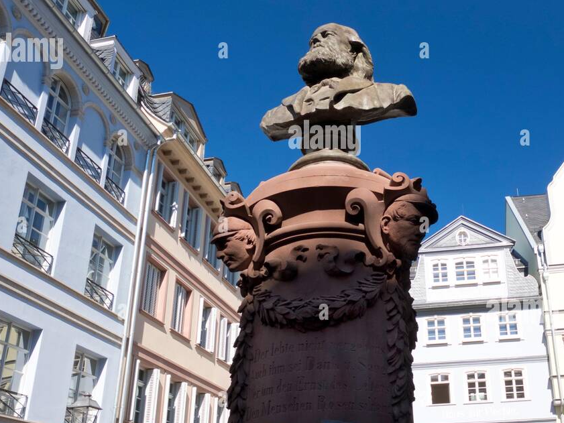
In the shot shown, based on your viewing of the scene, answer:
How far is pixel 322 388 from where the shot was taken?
5.26 m

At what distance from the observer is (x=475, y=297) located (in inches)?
1291

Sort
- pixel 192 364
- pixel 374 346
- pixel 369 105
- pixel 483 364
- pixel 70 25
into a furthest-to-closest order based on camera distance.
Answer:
pixel 483 364 → pixel 192 364 → pixel 70 25 → pixel 369 105 → pixel 374 346

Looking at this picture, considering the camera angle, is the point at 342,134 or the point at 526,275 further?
the point at 526,275

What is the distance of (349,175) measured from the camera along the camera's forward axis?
20.2ft

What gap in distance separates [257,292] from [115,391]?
14626 mm

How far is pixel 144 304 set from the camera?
21661 millimetres

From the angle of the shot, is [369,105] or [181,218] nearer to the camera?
[369,105]

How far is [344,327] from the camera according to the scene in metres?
5.48

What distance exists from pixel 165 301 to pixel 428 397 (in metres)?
15.0

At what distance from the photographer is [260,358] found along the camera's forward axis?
5.71 m

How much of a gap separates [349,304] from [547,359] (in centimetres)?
2815

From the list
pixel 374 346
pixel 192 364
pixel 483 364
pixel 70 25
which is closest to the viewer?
pixel 374 346

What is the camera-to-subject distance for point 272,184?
6.32 metres

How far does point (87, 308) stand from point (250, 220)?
13.4 meters

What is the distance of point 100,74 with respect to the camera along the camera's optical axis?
20.5 m

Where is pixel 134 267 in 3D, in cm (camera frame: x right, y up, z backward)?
(-451, -169, -2090)

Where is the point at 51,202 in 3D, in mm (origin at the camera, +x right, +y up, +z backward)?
(-6119, 269, -18199)

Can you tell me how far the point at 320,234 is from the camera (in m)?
5.91

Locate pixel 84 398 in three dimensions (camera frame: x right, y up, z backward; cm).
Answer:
(-512, -486, -1808)

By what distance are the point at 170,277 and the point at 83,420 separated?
657 cm

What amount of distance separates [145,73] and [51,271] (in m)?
11.0
